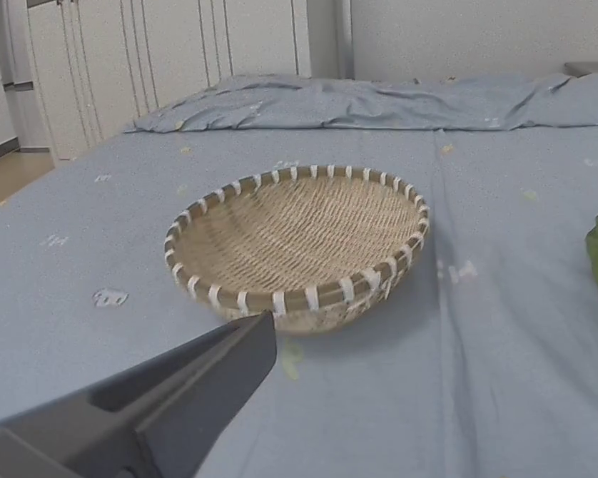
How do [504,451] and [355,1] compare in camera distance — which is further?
[355,1]

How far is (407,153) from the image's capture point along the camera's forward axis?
2.301 ft

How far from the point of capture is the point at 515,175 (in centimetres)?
54.9

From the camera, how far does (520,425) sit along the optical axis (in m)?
0.244

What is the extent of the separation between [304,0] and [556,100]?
976 millimetres

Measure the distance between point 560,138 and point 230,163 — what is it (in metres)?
0.719

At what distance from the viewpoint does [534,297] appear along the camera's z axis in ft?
1.099

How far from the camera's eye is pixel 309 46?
4.267 ft

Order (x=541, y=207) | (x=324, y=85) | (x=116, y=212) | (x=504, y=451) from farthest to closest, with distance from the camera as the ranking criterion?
(x=324, y=85)
(x=116, y=212)
(x=541, y=207)
(x=504, y=451)

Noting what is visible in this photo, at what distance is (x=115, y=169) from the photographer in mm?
853

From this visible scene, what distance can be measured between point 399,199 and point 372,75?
5.040 ft

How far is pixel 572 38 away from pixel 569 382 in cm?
189.7

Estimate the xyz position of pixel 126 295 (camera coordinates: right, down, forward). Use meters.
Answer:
(-0.210, 0.073, 0.472)

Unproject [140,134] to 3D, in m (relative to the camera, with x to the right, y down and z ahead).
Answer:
(-0.466, -0.270, 1.068)

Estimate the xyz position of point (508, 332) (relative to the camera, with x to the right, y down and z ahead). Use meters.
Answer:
(0.184, 0.097, 0.313)

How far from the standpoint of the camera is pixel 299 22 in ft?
4.136

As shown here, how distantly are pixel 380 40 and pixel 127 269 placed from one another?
5.382 ft

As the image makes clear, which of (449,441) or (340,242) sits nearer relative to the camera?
(449,441)

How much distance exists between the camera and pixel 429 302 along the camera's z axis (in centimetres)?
37.1

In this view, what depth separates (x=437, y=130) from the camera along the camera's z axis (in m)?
0.784

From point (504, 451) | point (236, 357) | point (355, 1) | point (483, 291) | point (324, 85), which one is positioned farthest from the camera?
point (355, 1)

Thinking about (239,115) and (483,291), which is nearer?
(483,291)

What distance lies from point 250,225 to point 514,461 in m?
0.403
